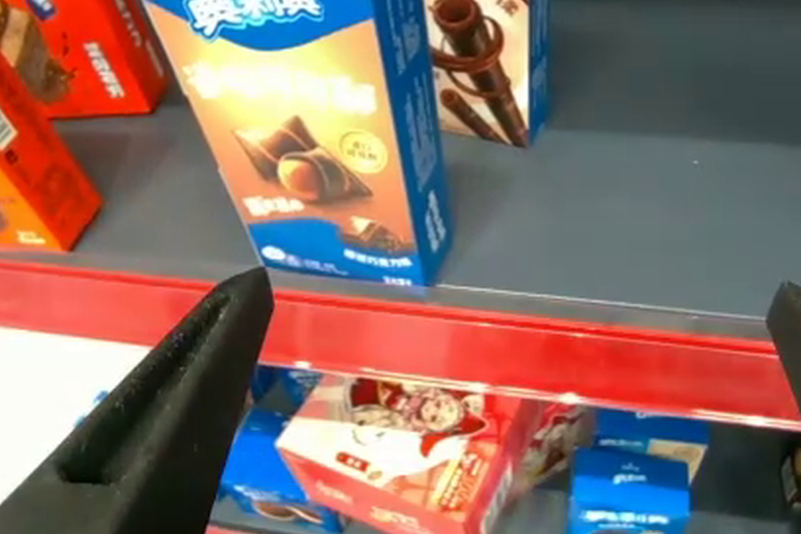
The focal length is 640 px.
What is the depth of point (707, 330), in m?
0.272
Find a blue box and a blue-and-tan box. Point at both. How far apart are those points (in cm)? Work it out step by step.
Blue box: at (629, 495), depth ≈ 52.0 cm
Blue-and-tan box: at (297, 48), depth ≈ 20.5 cm
Gap in the image plane ≈ 28.9 cm
Depth gap = 52.0 - 20.5 = 31.5 cm
Total distance = sqrt(gap in the image plane^2 + depth gap^2) = sqrt(28.9^2 + 31.5^2) = 42.7 cm
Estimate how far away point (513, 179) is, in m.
0.333
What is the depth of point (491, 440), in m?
0.438
